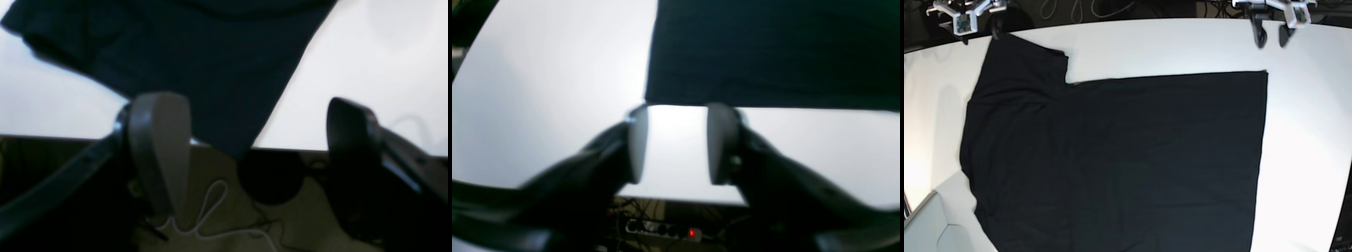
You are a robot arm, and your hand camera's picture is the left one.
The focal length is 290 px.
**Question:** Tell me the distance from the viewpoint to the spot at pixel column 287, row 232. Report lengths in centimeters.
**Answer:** I'd say 93.9 centimeters.

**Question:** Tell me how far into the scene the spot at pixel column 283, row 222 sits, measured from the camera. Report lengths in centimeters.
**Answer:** About 94.4 centimeters.

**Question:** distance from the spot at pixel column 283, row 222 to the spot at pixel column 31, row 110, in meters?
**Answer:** I get 0.878 meters.

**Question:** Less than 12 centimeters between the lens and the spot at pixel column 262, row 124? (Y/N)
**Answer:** N

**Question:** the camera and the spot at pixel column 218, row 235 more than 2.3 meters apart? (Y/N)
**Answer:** N

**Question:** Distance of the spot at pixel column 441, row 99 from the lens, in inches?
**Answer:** It's roughly 9.1 inches from the lens.

